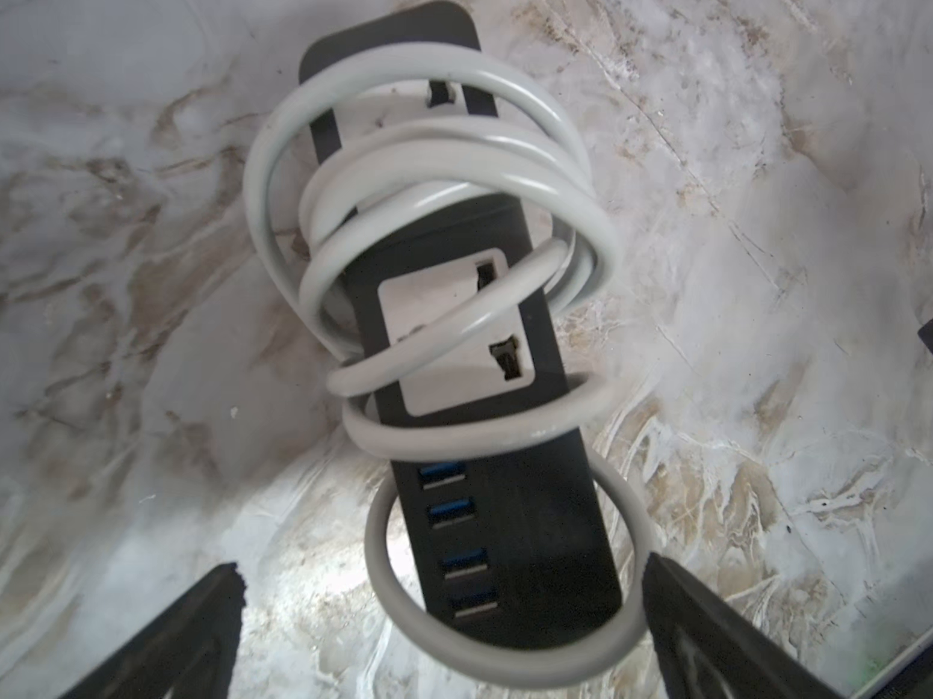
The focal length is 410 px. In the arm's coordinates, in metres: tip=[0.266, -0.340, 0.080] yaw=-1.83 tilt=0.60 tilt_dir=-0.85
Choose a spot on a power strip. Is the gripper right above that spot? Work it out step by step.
Power strip: at (537, 526)
Where the gripper would land: (441, 575)
Gap right in the image ~ 0.023 m
Gap up in the image ~ 0.010 m
Image right, in the arm's axes = (cos(yaw), sin(yaw)) = (cos(-1.83), sin(-1.83)) = (-0.256, -0.967)
Image up, in the arm's axes = (-sin(yaw), cos(yaw)) = (0.967, -0.256)
Move = gap right * image right + gap up * image up = 0.023 * (-0.256, -0.967) + 0.010 * (0.967, -0.256) = (0.004, -0.025) m
New position = tip + move = (0.266, -0.340) + (0.004, -0.025) = (0.270, -0.365) m
Length of the move = sqrt(0.004**2 + (-0.025)**2) = 0.025 m
Lined up (within 0.02 m)? 0.025 >= 0.02, so no
